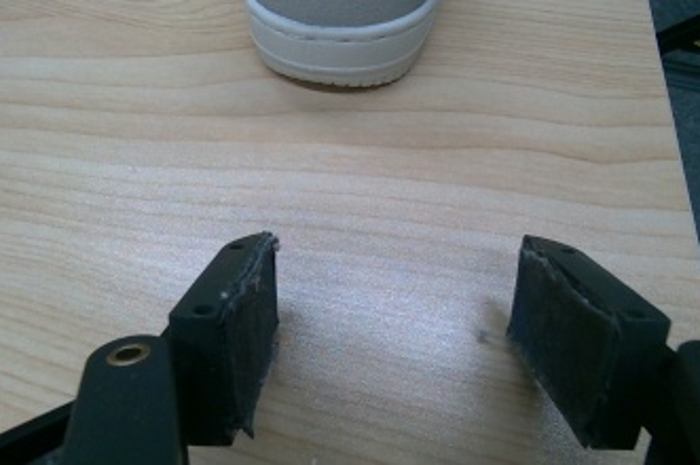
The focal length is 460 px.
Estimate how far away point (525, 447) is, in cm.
9.6
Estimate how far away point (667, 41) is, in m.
1.054
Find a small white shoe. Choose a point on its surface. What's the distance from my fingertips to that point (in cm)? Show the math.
Where the fingertips would meet: pixel (395, 280), depth ≈ 11.2 cm
Small white shoe: pixel (341, 43), depth ≈ 13.0 cm
Forward = object depth - fingertip depth = 13.0 - 11.2 = 1.8 cm
Right of the fingertips ≈ -1.4 cm
Down from the fingertips ≈ -6.6 cm
Total distance = √(forward² + right² + down²) = √(1.8² + (-1.4)² + (-6.6)²) = 7.0 cm
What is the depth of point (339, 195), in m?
0.126
